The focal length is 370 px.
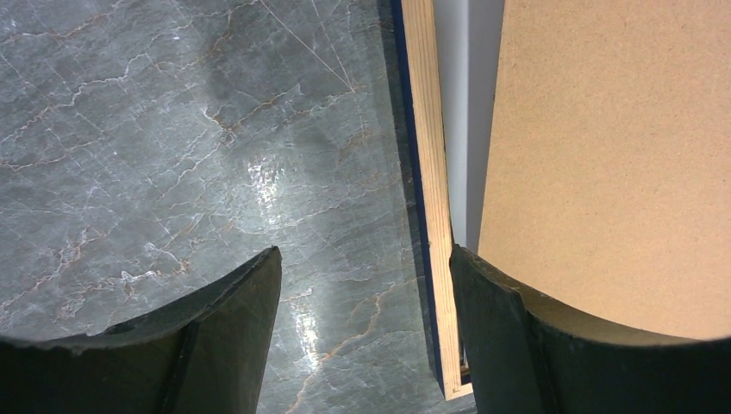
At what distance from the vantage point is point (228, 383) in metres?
0.092

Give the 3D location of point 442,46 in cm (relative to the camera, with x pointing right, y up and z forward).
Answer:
(3.5, 8.2, 18.7)

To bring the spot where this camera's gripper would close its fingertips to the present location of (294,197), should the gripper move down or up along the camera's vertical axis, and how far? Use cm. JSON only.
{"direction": "up", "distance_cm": 2.5}

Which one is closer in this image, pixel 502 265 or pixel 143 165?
pixel 143 165

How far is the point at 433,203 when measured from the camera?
220mm

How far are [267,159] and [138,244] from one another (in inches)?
3.54

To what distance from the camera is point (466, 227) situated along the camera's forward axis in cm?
23.3

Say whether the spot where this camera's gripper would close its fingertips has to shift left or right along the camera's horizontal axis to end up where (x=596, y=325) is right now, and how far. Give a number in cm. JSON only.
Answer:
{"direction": "right", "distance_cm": 4.7}

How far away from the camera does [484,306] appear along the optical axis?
10.7 centimetres

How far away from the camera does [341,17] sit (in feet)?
0.596

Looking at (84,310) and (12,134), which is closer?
(12,134)

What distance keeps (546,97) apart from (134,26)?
0.704 feet

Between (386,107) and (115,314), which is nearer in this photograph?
(386,107)

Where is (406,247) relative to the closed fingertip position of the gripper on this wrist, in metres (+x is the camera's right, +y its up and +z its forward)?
(0.026, -0.008, 0.107)

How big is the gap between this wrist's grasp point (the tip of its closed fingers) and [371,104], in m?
0.094

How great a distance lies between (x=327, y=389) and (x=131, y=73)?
0.263 m

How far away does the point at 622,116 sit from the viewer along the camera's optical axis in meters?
0.233

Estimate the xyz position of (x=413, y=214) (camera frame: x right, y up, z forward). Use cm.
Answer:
(2.7, -0.4, 24.5)

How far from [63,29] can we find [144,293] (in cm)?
14.6

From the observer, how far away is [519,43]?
19.8cm

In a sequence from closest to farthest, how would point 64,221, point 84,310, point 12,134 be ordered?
point 12,134 → point 64,221 → point 84,310

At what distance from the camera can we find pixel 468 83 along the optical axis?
19.4 centimetres

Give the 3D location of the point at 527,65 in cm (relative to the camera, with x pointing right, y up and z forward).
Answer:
(8.5, 7.9, 20.4)

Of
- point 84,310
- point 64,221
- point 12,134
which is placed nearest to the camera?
point 12,134

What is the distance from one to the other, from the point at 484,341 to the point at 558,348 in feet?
0.143

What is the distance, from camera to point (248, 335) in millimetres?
107

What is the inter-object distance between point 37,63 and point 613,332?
23.1cm
